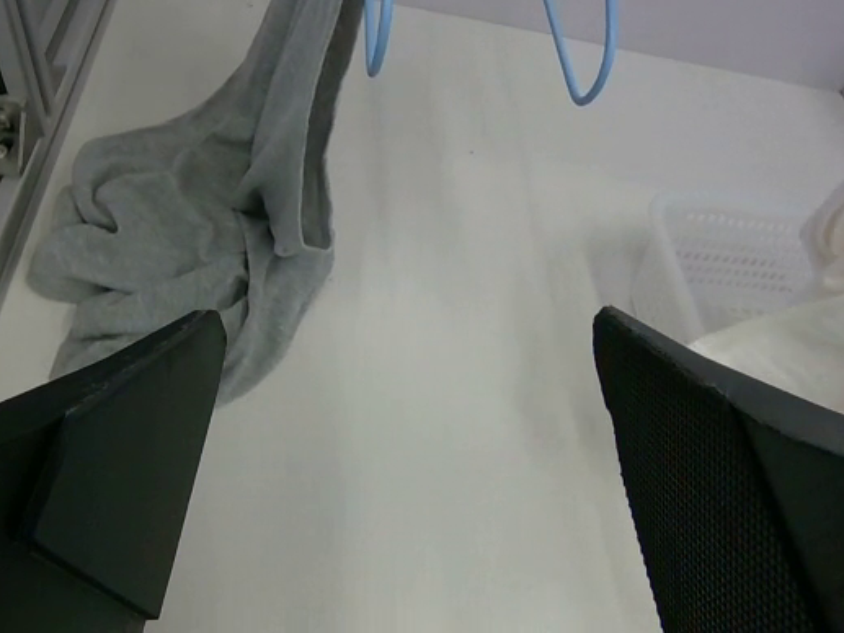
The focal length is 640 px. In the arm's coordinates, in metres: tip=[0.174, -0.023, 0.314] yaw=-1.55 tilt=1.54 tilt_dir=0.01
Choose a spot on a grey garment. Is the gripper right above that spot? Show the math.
Grey garment: pixel (191, 212)
Going straight down, the gripper lands at: (276, 580)
Offset right in the picture ≈ -0.096 m
Offset up in the picture ≈ 0.232 m
Picture right, in the arm's axes = (cos(yaw), sin(yaw)) = (cos(-1.55), sin(-1.55)) = (0.021, -1.000)
Picture up, in the arm's axes = (-sin(yaw), cos(yaw)) = (1.000, 0.021)
Move = offset right · picture right + offset up · picture up = -0.096 · (0.021, -1.000) + 0.232 · (1.000, 0.021) = (0.230, 0.101) m
Target = tip + move = (0.174, -0.023) + (0.230, 0.101) = (0.404, 0.078) m
Length of the move = √(0.230² + 0.101²) = 0.251 m
Lined up (within 0.02 m)? 0.251 ≥ 0.02, so no
